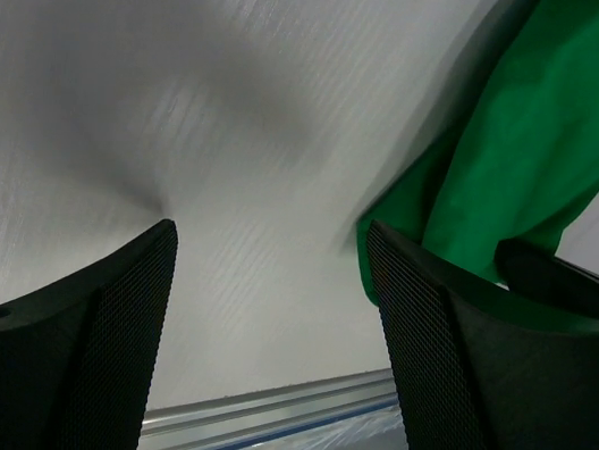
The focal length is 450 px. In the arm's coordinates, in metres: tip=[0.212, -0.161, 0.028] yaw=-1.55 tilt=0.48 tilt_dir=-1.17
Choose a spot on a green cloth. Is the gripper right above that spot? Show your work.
Green cloth: pixel (555, 119)
Going straight down, the gripper lands at: (247, 199)
Offset right in the picture ≈ 0.130 m
Offset up in the picture ≈ 0.011 m
Picture right, in the arm's axes = (cos(yaw), sin(yaw)) = (cos(-1.55), sin(-1.55)) = (0.021, -1.000)
Picture up, in the arm's axes = (-sin(yaw), cos(yaw)) = (1.000, 0.021)
Move = offset right · picture right + offset up · picture up = 0.130 · (0.021, -1.000) + 0.011 · (1.000, 0.021) = (0.014, -0.130) m
New position = tip + move = (0.212, -0.161) + (0.014, -0.130) = (0.226, -0.291) m
Distance to move = √(0.014² + (-0.130)²) = 0.131 m
Lined up (within 0.02 m)? 0.131 ≥ 0.02, so no
